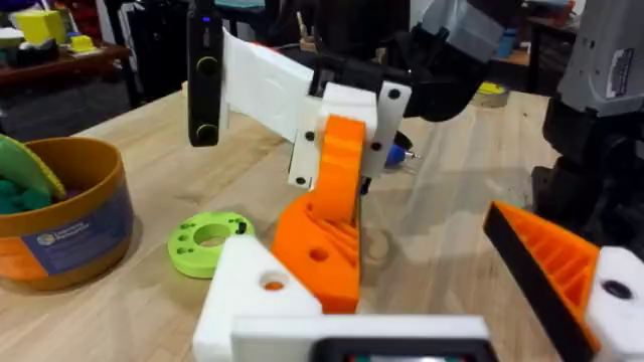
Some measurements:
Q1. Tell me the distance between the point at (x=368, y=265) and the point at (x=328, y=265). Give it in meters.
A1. roughly 0.244 m

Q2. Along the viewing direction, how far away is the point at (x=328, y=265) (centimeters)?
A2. roughly 14.8 cm

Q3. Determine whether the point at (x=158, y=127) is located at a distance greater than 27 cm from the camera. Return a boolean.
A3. true

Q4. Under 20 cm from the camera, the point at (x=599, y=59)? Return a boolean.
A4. false

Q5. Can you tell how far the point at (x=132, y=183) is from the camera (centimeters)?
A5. roughly 49.4 cm

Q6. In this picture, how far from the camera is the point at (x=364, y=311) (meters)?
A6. roughly 0.335 m

